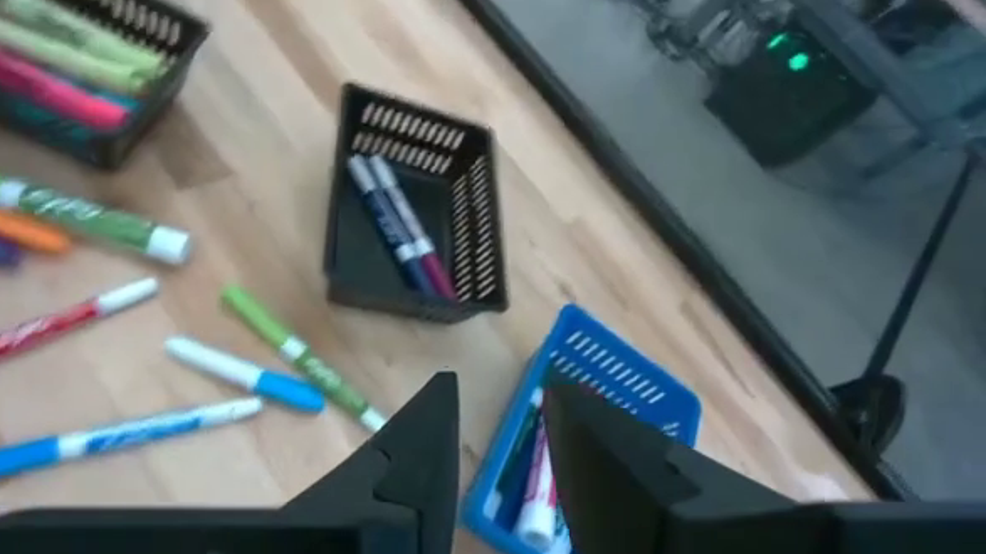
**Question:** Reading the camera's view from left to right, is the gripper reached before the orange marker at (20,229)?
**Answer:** no

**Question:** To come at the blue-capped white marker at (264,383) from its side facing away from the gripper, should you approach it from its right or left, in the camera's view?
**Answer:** left

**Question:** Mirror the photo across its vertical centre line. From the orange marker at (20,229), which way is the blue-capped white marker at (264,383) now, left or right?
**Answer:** left

